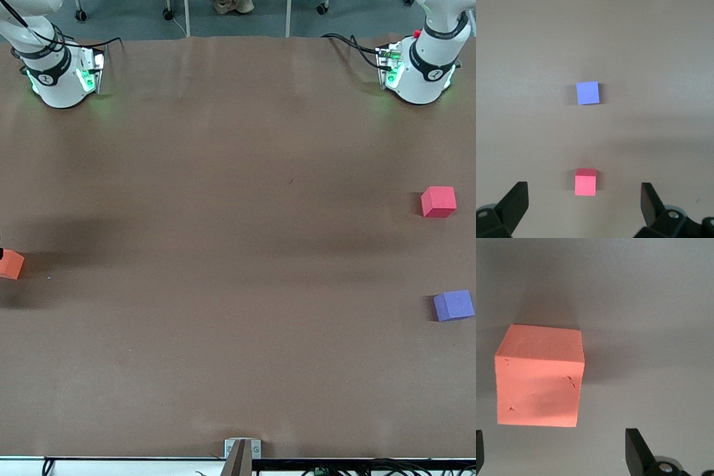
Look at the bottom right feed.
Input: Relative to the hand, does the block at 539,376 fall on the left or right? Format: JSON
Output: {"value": "left"}
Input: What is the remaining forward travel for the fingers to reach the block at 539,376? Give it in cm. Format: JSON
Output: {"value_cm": 2}
